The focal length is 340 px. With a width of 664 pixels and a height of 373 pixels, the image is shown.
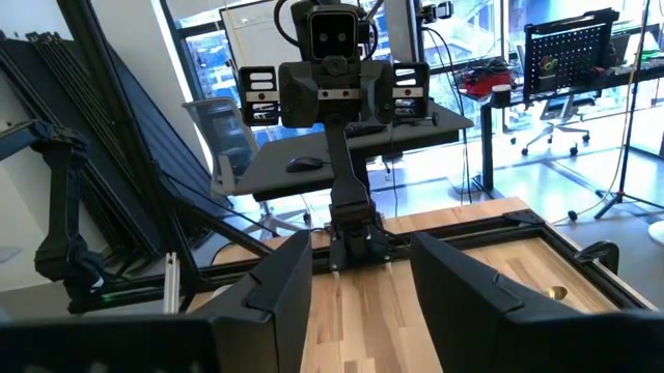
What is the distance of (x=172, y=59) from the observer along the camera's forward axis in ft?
10.116

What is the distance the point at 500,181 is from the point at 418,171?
75.8cm

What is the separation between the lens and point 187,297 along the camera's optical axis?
0.703m

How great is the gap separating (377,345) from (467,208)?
43.7cm

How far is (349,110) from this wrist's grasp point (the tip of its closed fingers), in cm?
25.9

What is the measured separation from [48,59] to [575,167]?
413.3cm

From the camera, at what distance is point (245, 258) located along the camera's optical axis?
0.779 meters

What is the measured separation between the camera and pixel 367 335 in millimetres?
527

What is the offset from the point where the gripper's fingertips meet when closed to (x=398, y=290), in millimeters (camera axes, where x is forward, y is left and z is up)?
(499, -99, -171)

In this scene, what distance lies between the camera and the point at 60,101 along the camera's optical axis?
7.831 feet

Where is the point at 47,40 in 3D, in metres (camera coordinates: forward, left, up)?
(2.347, 2.059, 1.026)

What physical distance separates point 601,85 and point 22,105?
3.746 m

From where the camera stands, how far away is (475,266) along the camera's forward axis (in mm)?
79

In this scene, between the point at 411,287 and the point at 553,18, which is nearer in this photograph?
the point at 411,287

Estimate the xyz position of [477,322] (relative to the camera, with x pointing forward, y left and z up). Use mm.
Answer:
(67, -28, -27)

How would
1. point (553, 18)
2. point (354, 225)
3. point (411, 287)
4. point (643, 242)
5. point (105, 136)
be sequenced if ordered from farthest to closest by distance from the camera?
point (553, 18)
point (105, 136)
point (643, 242)
point (354, 225)
point (411, 287)

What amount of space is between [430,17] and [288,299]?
1317 millimetres

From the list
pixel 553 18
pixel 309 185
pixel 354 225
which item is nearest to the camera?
pixel 354 225

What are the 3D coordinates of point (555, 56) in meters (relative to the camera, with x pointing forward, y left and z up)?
(1.932, -1.261, 0.755)

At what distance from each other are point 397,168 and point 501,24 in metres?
1.698

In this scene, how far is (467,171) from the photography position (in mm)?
2946

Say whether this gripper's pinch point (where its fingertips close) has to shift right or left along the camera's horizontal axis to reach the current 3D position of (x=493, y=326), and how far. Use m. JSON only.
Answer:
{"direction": "right", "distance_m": 0.018}

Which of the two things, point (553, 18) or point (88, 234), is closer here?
point (88, 234)

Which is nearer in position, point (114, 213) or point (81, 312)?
point (81, 312)

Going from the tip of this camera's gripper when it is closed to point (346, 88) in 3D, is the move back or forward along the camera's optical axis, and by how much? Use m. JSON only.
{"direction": "forward", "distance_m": 0.230}

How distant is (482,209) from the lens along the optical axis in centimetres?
78.9

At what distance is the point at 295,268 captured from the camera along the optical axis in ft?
0.247
